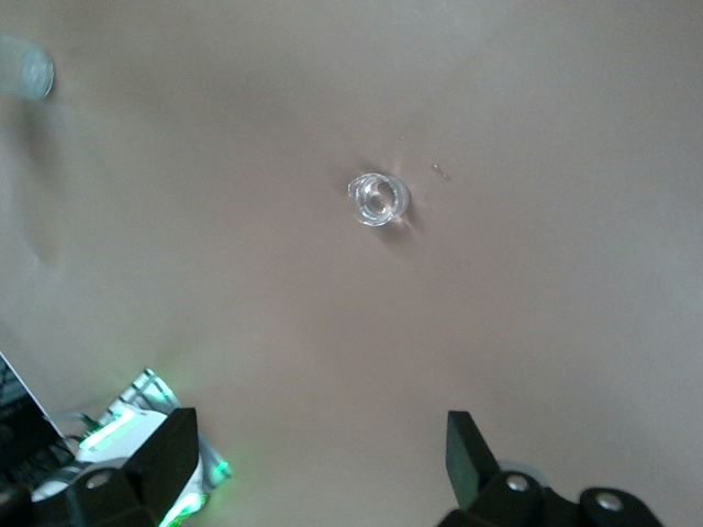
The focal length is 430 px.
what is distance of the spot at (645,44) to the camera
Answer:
34.6 cm
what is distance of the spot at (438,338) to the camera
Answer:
45.6 cm
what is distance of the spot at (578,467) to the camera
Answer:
42.9 cm
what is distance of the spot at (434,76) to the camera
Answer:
40.8 cm
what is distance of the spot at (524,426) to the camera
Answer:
44.1 cm
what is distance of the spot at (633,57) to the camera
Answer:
35.1 cm
